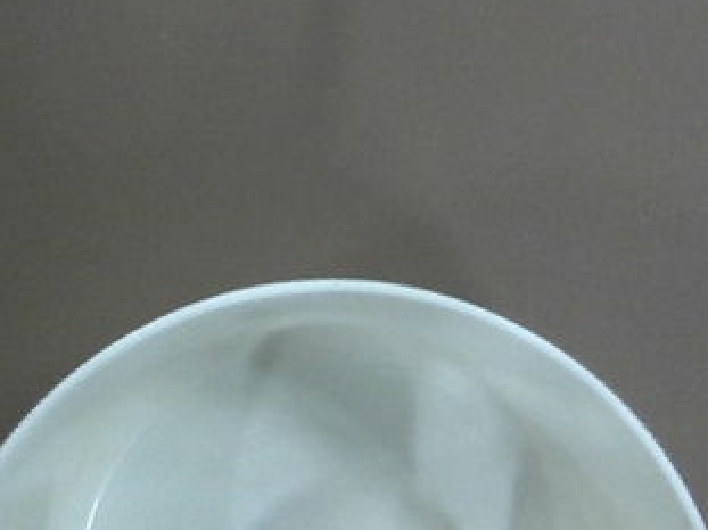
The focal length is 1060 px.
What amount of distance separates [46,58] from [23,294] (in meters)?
0.044

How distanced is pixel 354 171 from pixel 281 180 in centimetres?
1.4

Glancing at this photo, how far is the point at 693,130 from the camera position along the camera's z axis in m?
0.202

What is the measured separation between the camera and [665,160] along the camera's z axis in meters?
0.202

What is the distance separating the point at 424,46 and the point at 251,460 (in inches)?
3.24

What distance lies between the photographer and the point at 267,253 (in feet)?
0.642

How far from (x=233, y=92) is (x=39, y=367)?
0.202 ft

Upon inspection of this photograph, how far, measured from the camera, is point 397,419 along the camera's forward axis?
0.639 ft

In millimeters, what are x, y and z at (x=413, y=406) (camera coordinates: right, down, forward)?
(10, 25, 194)

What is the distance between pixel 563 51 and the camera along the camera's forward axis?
19.9 cm

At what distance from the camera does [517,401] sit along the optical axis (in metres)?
0.192

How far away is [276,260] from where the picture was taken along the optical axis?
0.196 metres

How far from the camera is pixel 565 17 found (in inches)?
7.80

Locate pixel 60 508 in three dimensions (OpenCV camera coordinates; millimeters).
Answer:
(-51, 42, 185)

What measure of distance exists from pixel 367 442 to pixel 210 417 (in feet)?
0.094

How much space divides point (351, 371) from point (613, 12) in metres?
0.083

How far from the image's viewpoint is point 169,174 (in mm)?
192

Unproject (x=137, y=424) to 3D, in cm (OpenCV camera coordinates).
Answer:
(-3.8, 2.8, 18.9)
